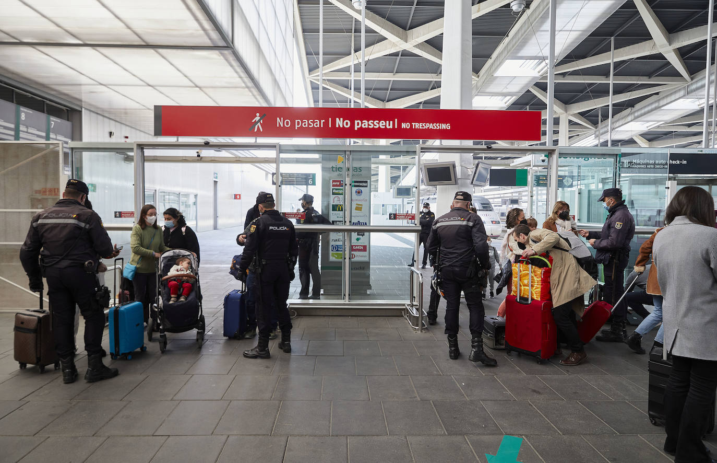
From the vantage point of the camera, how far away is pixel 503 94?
17.8m

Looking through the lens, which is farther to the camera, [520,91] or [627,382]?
[520,91]

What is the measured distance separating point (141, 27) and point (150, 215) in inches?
194

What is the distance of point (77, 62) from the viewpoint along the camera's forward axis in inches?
379

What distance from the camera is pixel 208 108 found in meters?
6.09

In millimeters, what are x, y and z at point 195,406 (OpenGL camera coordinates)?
(-1426, -1526, -3611)

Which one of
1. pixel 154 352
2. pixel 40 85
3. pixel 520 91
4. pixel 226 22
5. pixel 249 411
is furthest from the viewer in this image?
pixel 520 91

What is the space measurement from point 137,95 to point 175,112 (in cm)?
774

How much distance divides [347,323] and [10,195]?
5829 millimetres

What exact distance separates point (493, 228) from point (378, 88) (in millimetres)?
10474

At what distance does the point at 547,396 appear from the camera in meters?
3.90

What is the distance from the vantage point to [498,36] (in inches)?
618

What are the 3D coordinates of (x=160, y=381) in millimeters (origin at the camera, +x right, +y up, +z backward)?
(-1987, -1504, -4156)

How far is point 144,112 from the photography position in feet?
45.5

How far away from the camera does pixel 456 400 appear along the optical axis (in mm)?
3789

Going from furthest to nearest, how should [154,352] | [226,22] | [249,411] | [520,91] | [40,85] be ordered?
1. [520,91]
2. [40,85]
3. [226,22]
4. [154,352]
5. [249,411]

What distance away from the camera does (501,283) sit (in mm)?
5352

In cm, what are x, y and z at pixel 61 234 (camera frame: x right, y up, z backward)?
(-289, -3, -401)

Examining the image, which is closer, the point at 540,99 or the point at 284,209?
the point at 284,209

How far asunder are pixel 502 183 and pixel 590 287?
14.1 meters

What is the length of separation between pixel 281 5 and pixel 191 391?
18480mm

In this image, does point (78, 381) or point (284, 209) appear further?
point (284, 209)

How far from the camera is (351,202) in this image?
7.07 meters
